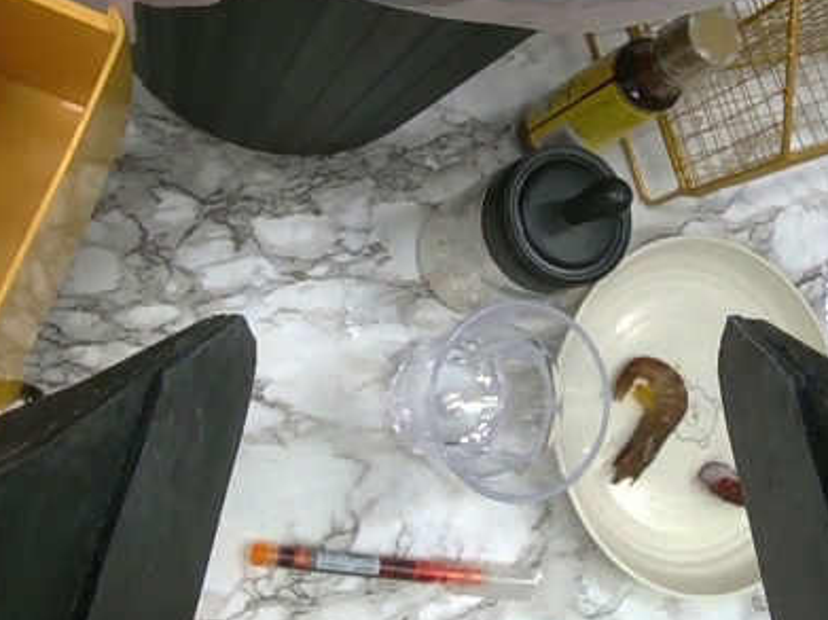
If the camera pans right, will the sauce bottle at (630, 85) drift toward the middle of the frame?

yes

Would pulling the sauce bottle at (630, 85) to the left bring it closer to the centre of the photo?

yes

